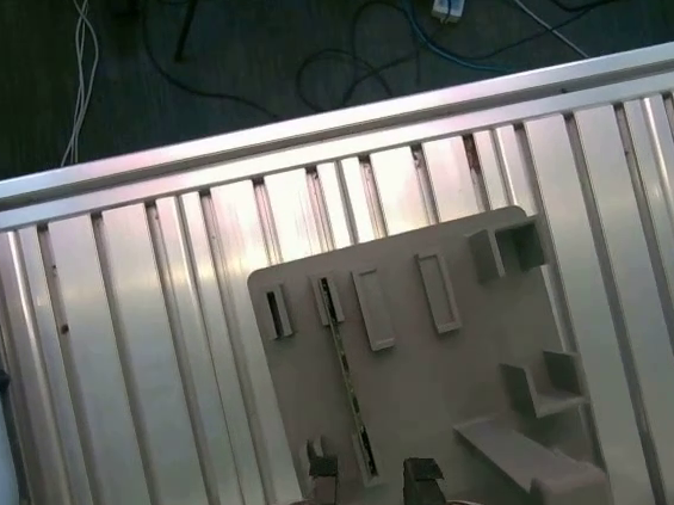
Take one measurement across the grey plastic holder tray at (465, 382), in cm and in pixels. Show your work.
Actual span ≈ 19.9 cm
Edge pixels: (289, 438), (578, 364)
Span in pixels = sqrt((578 - 289)^2 + (438 - 364)^2) = 298 px
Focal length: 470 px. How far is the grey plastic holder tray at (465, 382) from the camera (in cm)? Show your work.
Depth = focal length * actual span / span in pixels = 470 * 19.9 / 298 = 31.4 cm
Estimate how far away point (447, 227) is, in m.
0.339
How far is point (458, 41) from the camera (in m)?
1.199
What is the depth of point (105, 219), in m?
0.340
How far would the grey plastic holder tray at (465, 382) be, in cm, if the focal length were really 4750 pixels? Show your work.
Depth = focal length * actual span / span in pixels = 4750 * 19.9 / 298 = 317.2 cm
